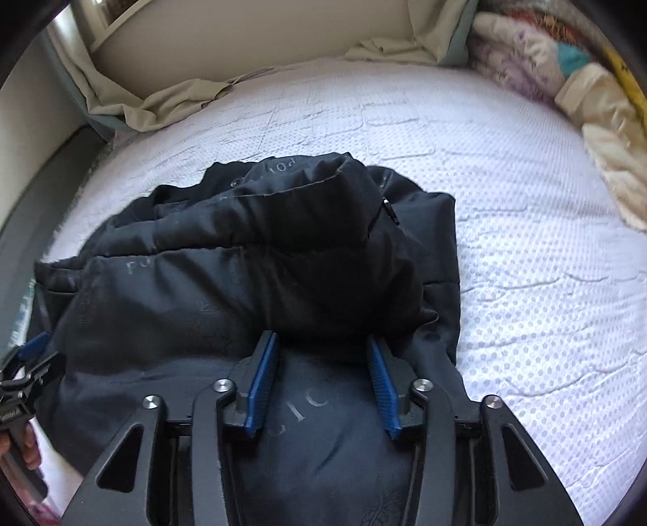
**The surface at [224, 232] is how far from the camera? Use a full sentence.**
The z-distance from the camera to the surface at [224, 232] is 4.4 inches.

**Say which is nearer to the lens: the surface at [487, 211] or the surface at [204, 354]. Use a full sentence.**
Of the two, the surface at [487, 211] and the surface at [204, 354], the one nearest the camera is the surface at [204, 354].

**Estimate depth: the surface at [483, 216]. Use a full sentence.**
The image puts the surface at [483, 216] at a depth of 6.4 inches.

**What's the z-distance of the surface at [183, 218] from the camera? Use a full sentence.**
The range from the camera to the surface at [183, 218] is 4.8 inches.

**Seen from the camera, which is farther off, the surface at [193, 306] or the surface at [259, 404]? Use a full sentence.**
Of the two, the surface at [193, 306] and the surface at [259, 404], the farther is the surface at [193, 306].

